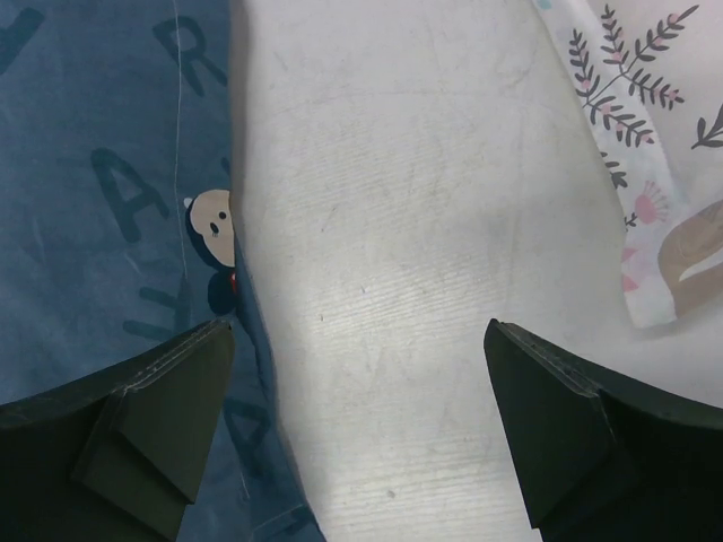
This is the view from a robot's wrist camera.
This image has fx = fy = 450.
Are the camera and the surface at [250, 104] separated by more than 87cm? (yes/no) no
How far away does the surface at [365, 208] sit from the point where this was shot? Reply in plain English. From the look of it, the surface at [365, 208] is 33.8cm from the camera.
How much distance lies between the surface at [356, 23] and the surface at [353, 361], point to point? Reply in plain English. Measured point to point, the surface at [356, 23] and the surface at [353, 361] are 27.5cm apart.
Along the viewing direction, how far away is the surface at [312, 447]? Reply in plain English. Measured from the camera, the surface at [312, 447] is 32.2cm away.
